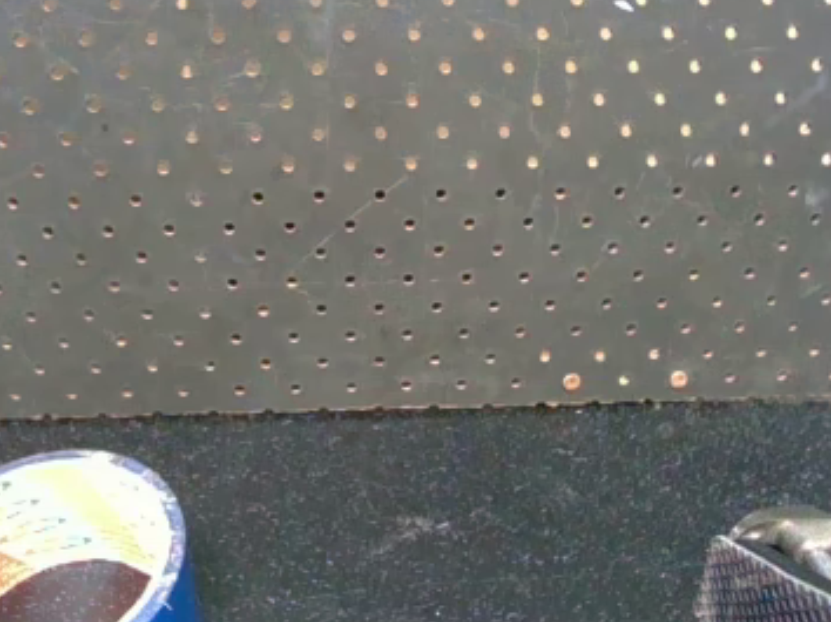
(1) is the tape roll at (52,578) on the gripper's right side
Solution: No.
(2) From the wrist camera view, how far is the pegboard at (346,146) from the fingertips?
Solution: 24.0 cm.
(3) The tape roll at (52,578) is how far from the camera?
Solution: 28.4 cm.
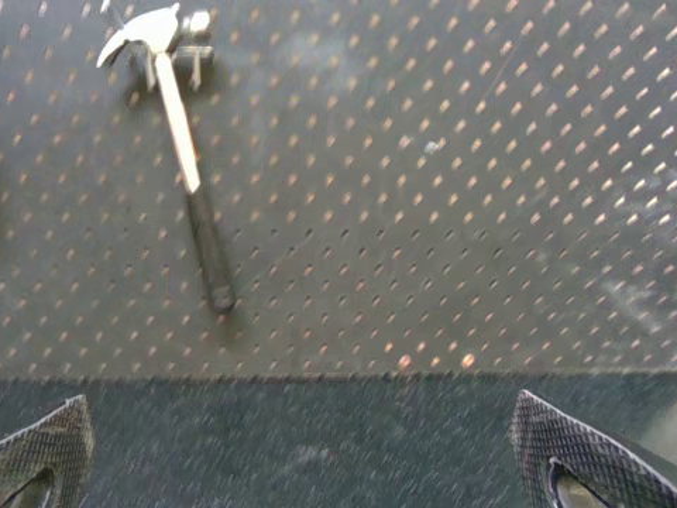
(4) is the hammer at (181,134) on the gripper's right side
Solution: No.
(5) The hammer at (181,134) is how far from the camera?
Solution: 29.2 cm.
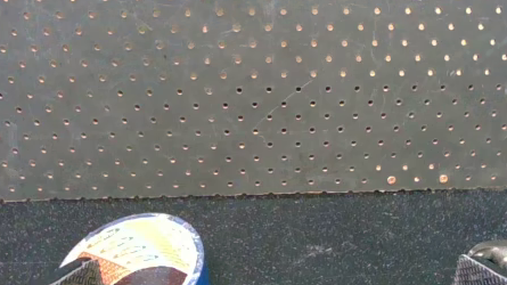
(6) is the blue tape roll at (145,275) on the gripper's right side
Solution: No.
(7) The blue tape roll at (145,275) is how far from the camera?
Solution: 28.4 cm.
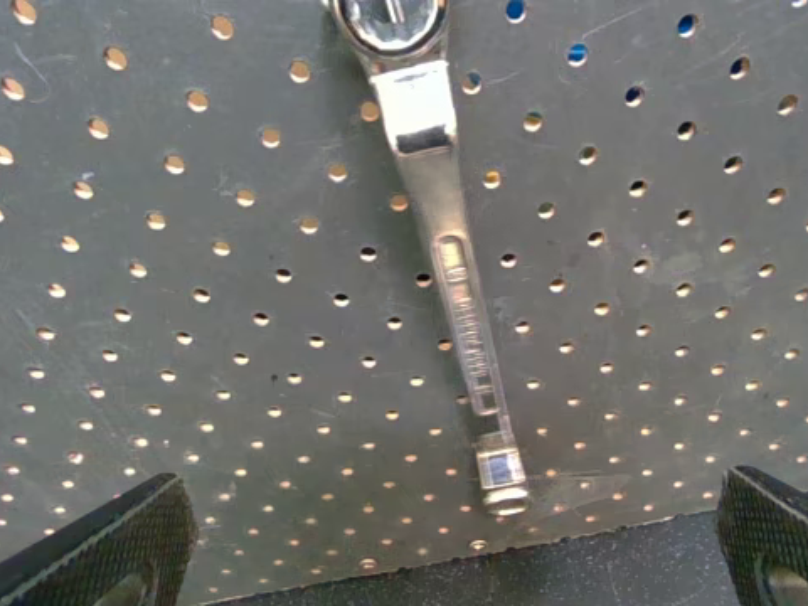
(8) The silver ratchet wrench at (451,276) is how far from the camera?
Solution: 15.7 cm.
